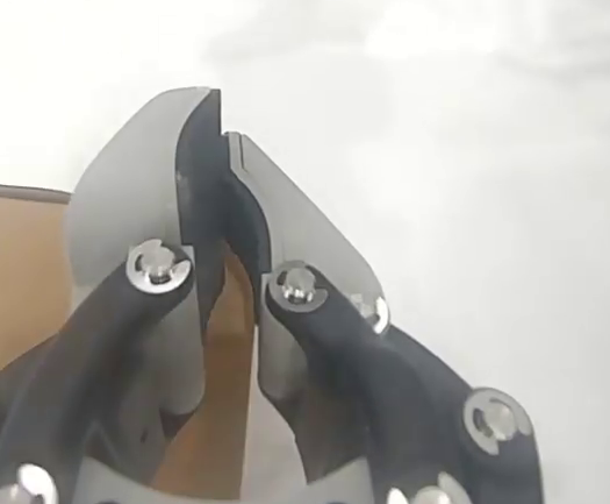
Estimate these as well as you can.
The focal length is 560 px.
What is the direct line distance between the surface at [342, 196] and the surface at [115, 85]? Just about 10.8 centimetres.
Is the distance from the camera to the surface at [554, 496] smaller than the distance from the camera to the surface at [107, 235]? no
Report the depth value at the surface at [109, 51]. 22.9 centimetres.
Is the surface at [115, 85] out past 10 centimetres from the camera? yes
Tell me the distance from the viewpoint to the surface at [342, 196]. 22.1 centimetres or so.
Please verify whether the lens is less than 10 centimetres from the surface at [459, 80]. no
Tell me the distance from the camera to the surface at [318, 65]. The depth is 23.2 centimetres.
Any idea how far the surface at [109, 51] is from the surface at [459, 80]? 15.2 centimetres
